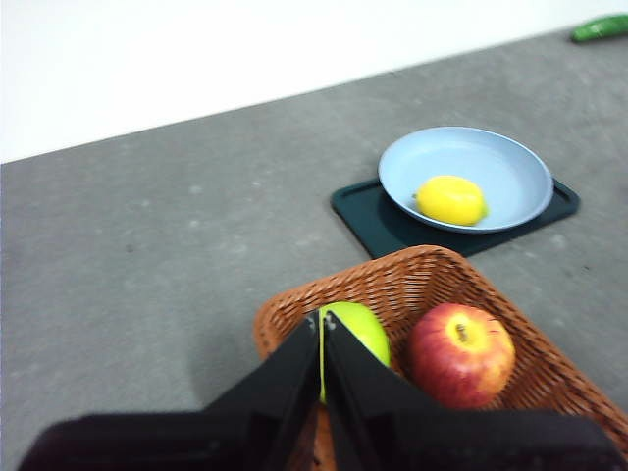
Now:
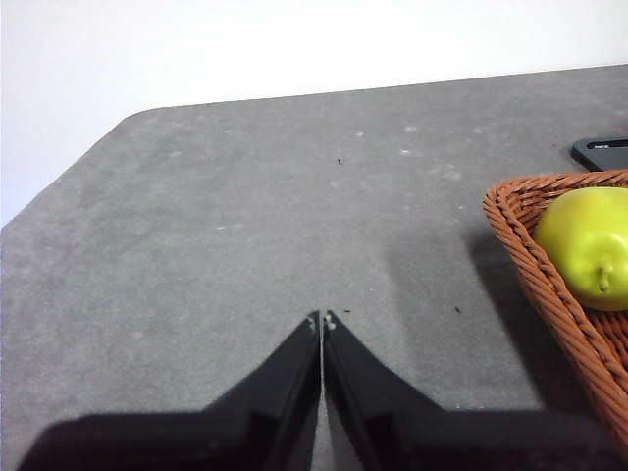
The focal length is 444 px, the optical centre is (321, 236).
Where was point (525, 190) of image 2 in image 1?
[287, 305]
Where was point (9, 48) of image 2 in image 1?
out of view
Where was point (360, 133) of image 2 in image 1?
[146, 203]
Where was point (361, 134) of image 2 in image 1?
[147, 204]
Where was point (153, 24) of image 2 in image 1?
out of view
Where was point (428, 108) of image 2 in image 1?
[209, 156]
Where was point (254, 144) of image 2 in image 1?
[30, 237]
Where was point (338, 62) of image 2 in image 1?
[105, 109]
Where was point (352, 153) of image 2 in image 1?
[141, 234]
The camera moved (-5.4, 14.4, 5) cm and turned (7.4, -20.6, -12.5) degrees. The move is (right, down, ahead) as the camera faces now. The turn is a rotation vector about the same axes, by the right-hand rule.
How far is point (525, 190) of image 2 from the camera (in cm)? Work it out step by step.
Same point in image 1: (287, 305)
Lens distortion: small
Without the rotation = (287, 305) rotated by (-7.4, 20.6, 12.5) degrees = (428, 377)
Disparity in y = 377 - 190 = 187 px
Pixels from centre = 377 - 236 = 141 px
Depth = (focal length * move down - pixels from centre * move ahead) / disparity = (444 * 14.4 - 141 * 5) / 187 = (6393.6 - 705) / 187 = 5688.6 / 187 = 30.4 cm
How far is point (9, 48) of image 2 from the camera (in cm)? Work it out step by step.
Same point in image 1: out of view, so can't triangulate
Depth by eye: about 68.2 cm
